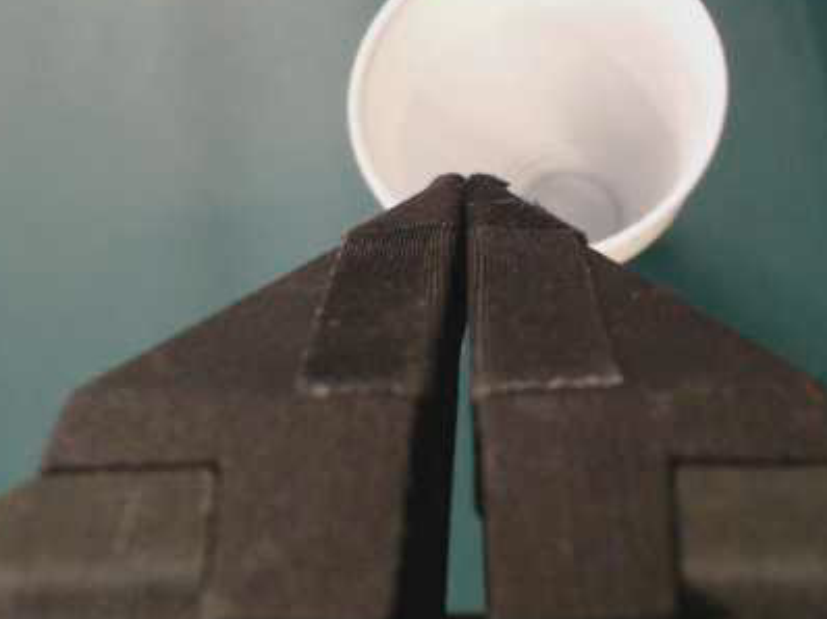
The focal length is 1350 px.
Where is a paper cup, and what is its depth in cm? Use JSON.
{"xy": [541, 79], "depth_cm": 33.2}
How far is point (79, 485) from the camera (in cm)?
8.0
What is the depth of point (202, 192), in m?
0.37
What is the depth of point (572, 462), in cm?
8.2
